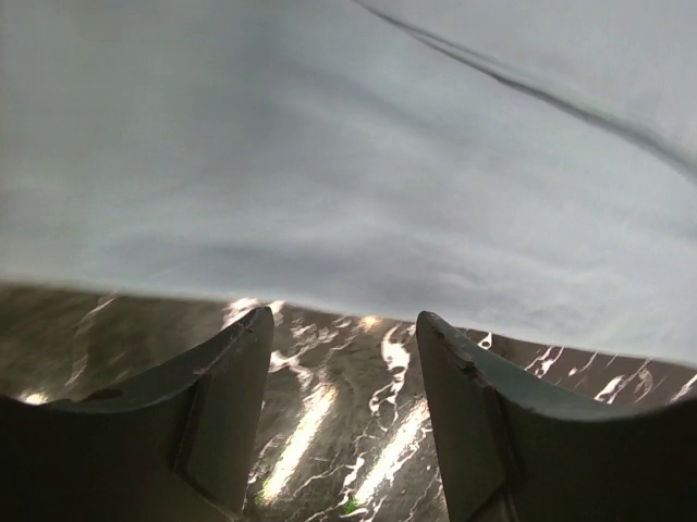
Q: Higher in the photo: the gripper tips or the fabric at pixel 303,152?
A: the fabric at pixel 303,152
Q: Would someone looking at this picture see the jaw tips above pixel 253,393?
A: yes
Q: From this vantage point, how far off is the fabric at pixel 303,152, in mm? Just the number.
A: 181
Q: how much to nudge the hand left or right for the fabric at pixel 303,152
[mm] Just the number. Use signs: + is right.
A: -18
